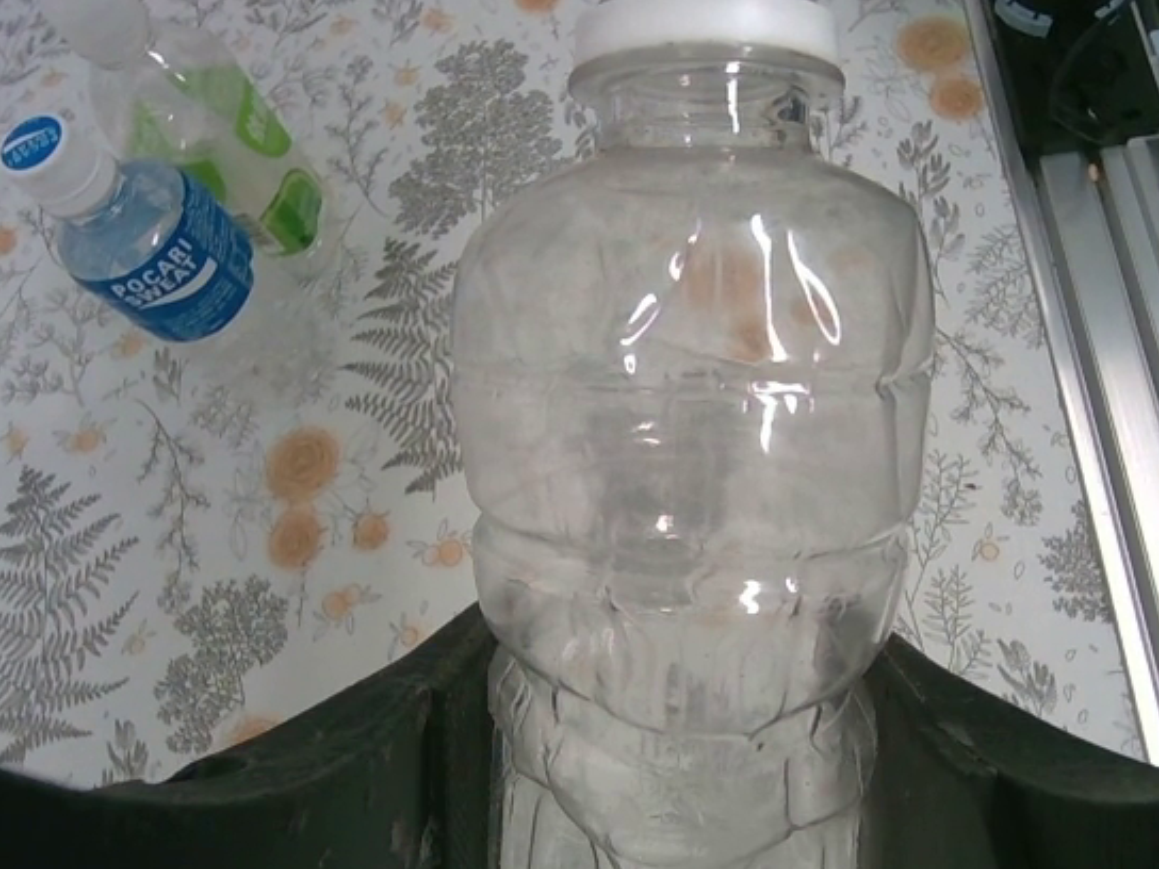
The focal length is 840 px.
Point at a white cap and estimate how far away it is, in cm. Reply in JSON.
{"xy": [47, 156], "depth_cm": 29.7}
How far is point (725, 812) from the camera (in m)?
0.088
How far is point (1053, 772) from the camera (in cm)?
7.1
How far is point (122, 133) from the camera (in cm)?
35.9
